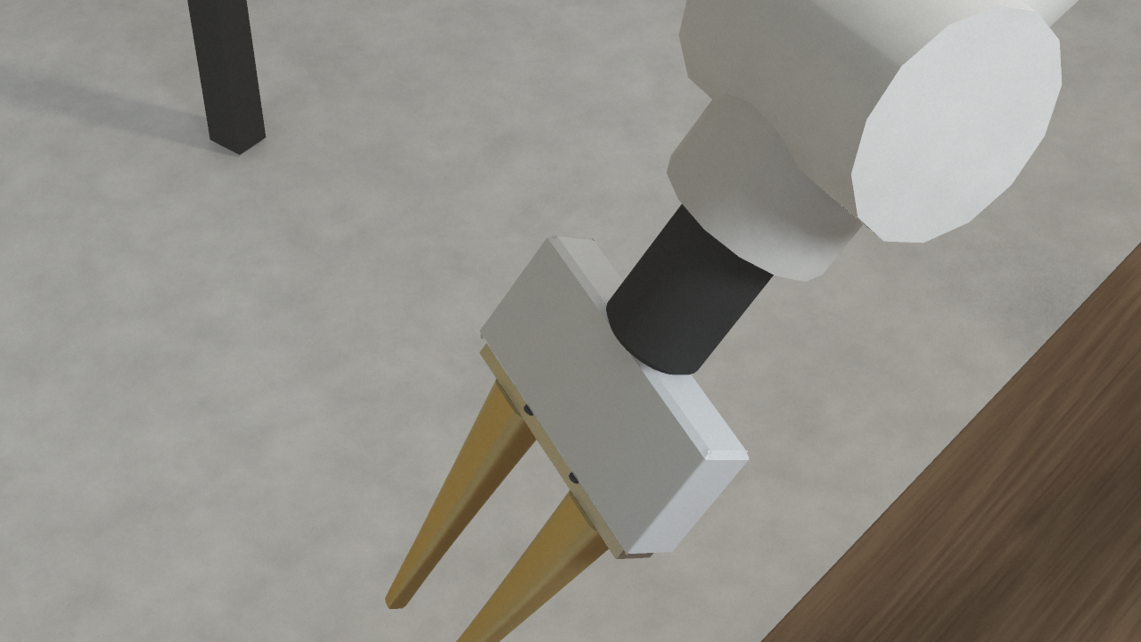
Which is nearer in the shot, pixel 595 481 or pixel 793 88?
pixel 793 88

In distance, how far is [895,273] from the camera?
90.24 inches

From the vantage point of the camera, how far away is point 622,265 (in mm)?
2312

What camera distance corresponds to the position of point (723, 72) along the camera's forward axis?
72.1 centimetres

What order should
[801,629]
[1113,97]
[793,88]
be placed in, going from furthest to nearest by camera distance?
[1113,97], [801,629], [793,88]

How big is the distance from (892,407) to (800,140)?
1470mm

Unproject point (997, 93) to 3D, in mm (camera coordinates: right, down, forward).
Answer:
(135, -72, 695)

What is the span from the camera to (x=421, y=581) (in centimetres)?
86.5

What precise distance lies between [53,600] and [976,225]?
3.407 ft

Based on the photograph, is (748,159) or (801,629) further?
(801,629)

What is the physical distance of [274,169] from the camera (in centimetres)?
245.2

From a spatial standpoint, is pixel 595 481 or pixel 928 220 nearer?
pixel 928 220

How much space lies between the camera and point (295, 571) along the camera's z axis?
199.5 cm

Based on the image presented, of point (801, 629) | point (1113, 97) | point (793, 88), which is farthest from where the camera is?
point (1113, 97)

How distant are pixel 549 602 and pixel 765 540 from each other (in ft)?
0.688

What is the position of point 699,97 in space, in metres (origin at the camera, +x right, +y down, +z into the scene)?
(0.149, -0.259, 2.538)

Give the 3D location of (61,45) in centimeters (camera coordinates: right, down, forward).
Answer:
(-61.5, -33.2, 264.9)

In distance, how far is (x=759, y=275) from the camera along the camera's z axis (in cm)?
75.0

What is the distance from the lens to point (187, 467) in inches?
82.64

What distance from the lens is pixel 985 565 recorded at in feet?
3.750

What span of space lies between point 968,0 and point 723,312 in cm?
14.5

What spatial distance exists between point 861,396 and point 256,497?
23.45 inches

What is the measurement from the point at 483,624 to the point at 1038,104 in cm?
28.6
